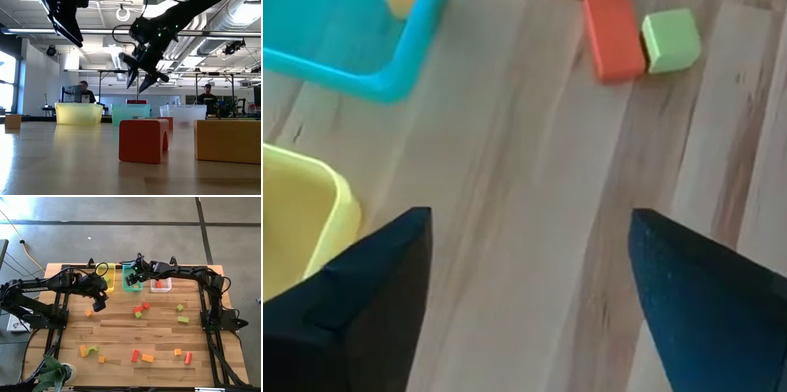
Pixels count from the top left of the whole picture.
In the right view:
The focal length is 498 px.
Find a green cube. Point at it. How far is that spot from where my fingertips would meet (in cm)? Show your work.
Where the fingertips would meet: pixel (540, 233), depth: about 11.0 cm
Green cube: pixel (672, 40), depth: about 31.3 cm
Ahead = object depth - fingertip depth = 31.3 - 11.0 = 20.3 cm
Right of the fingertips: about 10.3 cm
Down from the fingertips: about -8.6 cm
Distance = sqrt(ahead^2 + right^2 + down^2) = sqrt(20.3^2 + 10.3^2 + (-8.6)^2) = 24.3 cm
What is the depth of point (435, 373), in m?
0.29
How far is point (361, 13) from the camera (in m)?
0.37
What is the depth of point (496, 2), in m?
0.36
